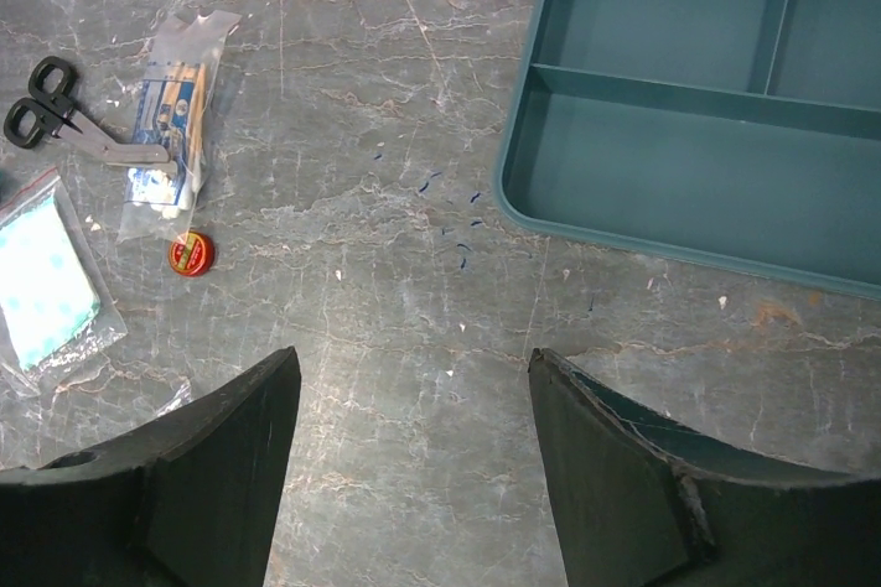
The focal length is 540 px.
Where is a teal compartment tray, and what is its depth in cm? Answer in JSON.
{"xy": [725, 141], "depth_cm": 25.5}
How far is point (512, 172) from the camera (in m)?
0.27
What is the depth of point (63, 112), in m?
0.33
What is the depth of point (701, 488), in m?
0.06
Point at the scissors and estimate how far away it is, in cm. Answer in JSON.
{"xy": [61, 123], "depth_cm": 33.0}
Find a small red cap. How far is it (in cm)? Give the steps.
Location: (192, 253)
Edge pixels: (175, 271), (209, 237)
Apparent span = sqrt((209 - 175)**2 + (271 - 237)**2) = 48 px
Real span ~ 2.7 cm
Distance = focal length * real span / apparent span = 540 * 2.7 / 48 = 30.4 cm
